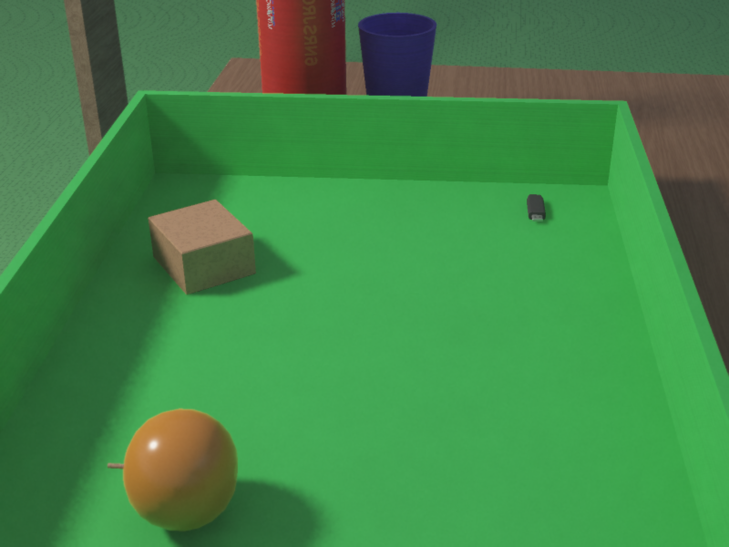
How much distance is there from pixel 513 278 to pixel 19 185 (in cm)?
207.3

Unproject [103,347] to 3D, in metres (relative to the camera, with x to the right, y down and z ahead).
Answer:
(-0.168, 0.048, 0.655)

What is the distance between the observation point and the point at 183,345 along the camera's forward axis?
0.656 metres

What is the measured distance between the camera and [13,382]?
598mm

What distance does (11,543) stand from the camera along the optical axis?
0.510 metres

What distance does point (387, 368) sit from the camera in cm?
63.3

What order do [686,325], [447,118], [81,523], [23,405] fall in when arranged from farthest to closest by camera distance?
1. [447,118]
2. [23,405]
3. [686,325]
4. [81,523]

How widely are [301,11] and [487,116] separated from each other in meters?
0.178

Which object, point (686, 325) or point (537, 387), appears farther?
point (537, 387)

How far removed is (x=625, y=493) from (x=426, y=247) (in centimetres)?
27.8

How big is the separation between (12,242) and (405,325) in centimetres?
181.8

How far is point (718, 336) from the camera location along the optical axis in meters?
0.664

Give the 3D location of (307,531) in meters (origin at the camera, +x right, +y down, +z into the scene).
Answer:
(-0.029, 0.131, 0.515)

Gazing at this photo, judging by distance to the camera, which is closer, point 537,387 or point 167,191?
point 537,387

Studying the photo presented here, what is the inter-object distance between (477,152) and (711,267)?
0.212 metres

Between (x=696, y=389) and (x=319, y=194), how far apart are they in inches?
15.39

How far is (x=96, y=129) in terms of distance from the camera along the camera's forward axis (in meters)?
2.125

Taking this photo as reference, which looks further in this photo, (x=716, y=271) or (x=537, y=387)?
(x=716, y=271)

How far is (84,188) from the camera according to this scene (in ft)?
2.313

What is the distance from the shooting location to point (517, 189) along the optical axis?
33.23 inches

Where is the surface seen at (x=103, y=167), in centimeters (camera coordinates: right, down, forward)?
(-19.1, -7.8, 74.3)

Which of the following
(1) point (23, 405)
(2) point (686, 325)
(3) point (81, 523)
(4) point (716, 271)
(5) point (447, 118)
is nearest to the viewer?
(3) point (81, 523)

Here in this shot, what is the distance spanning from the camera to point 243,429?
22.98 inches
